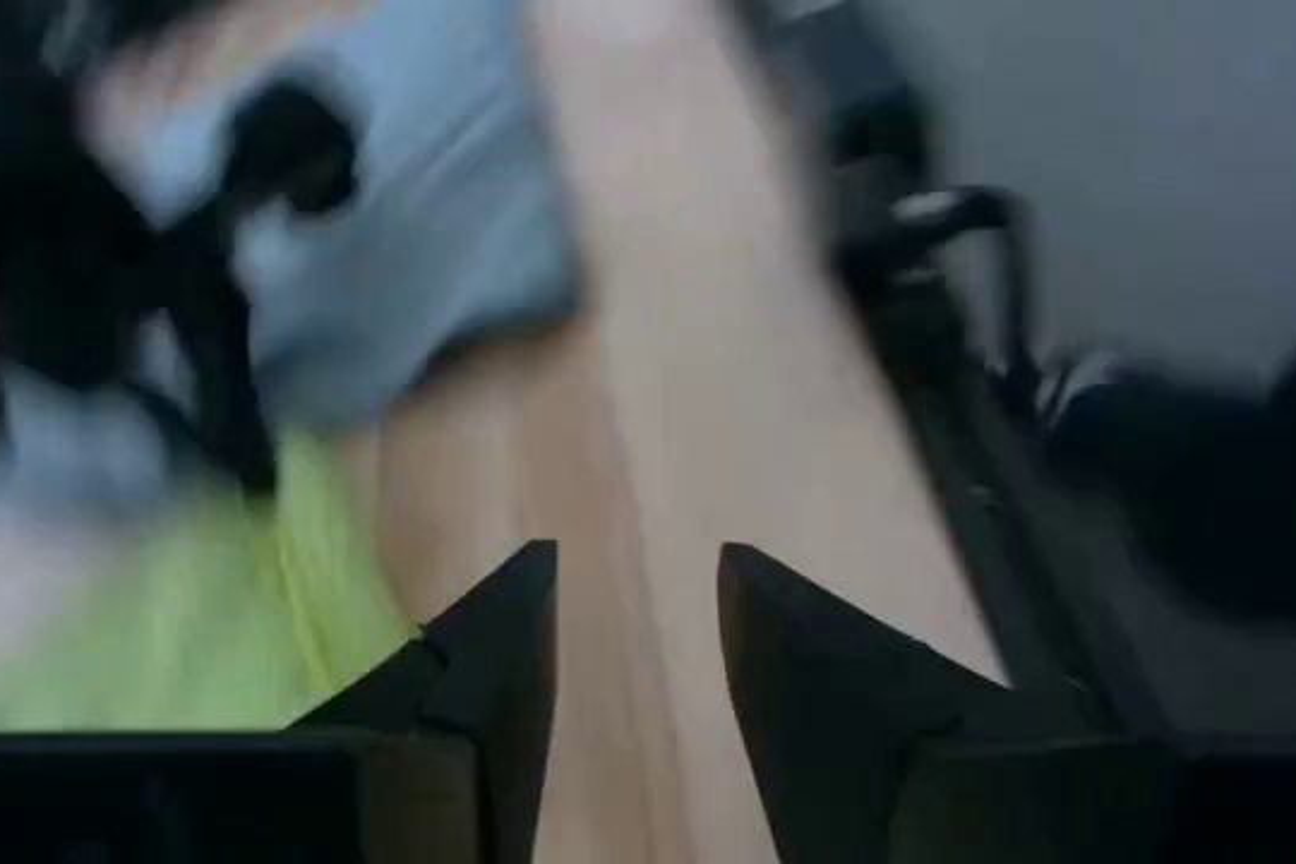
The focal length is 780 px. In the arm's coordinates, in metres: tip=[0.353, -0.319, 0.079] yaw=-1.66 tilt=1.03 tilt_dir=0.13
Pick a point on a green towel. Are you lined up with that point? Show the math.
Green towel: at (176, 637)
Where the gripper would land if it went straight down: (726, 716)
Gap right in the image ≈ -0.160 m
Gap up in the image ≈ 0.039 m
Image right, in the arm's axes = (cos(yaw), sin(yaw)) = (cos(-1.66), sin(-1.66)) = (-0.089, -0.996)
Image up, in the arm's axes = (-sin(yaw), cos(yaw)) = (0.996, -0.089)
Move = gap right × image right + gap up × image up = -0.160 × (-0.089, -0.996) + 0.039 × (0.996, -0.089) = (0.053, 0.156) m
New position = tip + move = (0.353, -0.319) + (0.053, 0.156) = (0.406, -0.163) m
Distance to move = √(0.053² + 0.156²) = 0.165 m
Lined up (within 0.02 m)? 0.165 ≥ 0.02, so no
